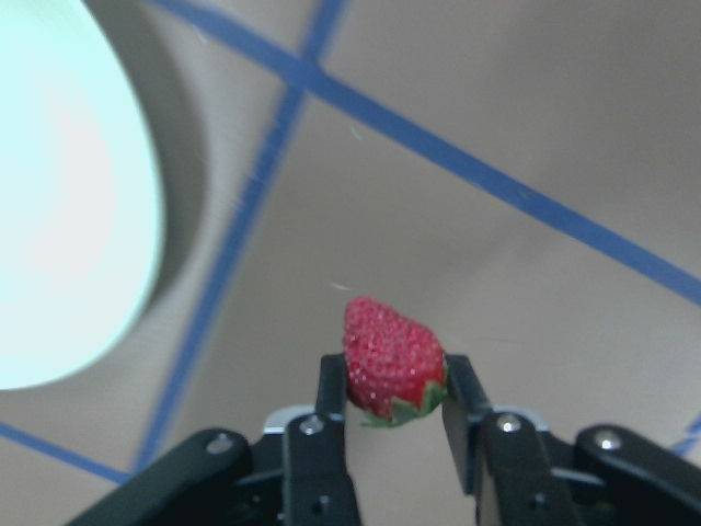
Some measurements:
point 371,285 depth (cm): 21.8
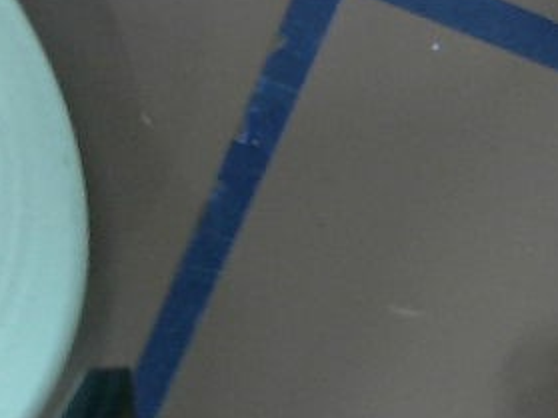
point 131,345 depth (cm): 23.2
